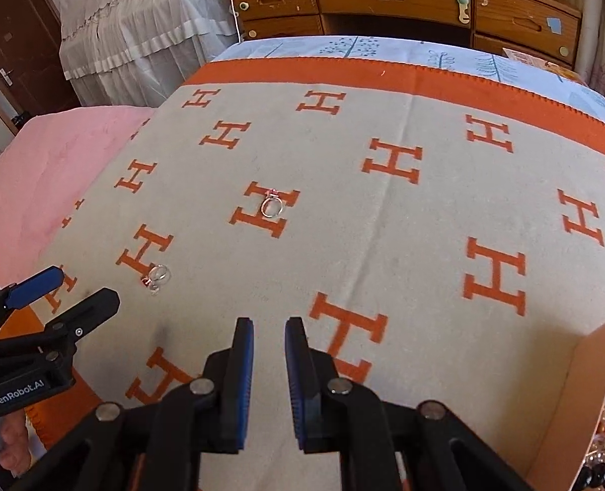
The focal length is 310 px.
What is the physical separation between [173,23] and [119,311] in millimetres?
1240

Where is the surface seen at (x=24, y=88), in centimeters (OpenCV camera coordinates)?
(-253.4, -150.7, 168.7)

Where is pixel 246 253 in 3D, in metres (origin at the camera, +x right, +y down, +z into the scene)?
(-0.038, 0.006, 0.211)

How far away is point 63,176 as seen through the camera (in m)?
0.606

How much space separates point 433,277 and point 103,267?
0.262 meters

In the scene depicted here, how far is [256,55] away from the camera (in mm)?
415

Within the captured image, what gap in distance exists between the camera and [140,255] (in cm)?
23.0

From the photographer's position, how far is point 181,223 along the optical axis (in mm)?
240

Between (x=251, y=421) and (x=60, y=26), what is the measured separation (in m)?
3.504

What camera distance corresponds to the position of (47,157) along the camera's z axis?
2.358 ft

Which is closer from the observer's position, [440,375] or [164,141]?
[440,375]

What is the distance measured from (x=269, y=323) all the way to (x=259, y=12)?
1.122m

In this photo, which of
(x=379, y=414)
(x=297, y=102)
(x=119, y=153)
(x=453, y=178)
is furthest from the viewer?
(x=119, y=153)

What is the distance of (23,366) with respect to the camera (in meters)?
0.093

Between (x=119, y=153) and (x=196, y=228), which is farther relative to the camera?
(x=119, y=153)

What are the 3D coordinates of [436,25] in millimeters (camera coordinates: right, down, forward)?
(423, -648, 682)

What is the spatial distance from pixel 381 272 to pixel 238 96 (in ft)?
0.928

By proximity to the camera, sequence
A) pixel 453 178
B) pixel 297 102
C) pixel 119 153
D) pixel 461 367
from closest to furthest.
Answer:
pixel 461 367
pixel 453 178
pixel 297 102
pixel 119 153

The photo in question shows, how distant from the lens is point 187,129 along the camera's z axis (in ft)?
1.059

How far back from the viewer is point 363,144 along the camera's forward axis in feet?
0.821

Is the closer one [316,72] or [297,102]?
[297,102]

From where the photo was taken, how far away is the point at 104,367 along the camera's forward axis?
17.9 cm

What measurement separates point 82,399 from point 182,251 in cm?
14.6
